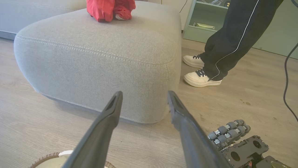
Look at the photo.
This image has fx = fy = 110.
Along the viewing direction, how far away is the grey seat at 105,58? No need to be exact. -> 29 cm
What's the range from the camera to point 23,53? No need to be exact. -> 33 cm
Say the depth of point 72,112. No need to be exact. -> 52 cm
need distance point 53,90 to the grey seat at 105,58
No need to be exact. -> 27 cm
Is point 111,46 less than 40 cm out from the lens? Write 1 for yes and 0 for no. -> 1
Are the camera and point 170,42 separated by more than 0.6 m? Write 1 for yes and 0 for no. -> 0
